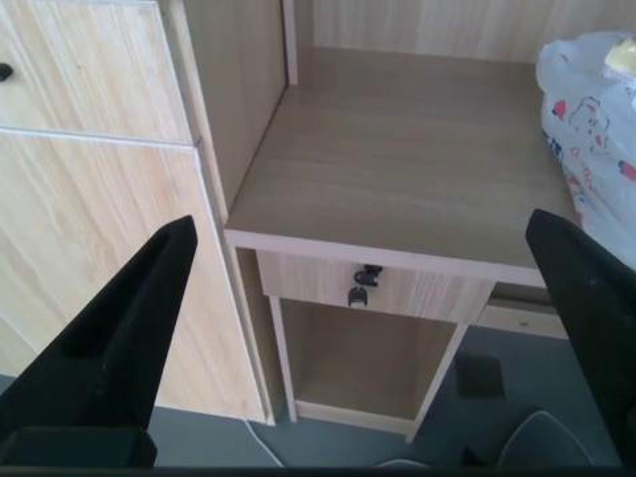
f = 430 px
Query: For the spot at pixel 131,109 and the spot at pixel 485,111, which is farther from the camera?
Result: spot at pixel 485,111
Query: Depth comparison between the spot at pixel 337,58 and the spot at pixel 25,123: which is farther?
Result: spot at pixel 337,58
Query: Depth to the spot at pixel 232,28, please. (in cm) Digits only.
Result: 44.4
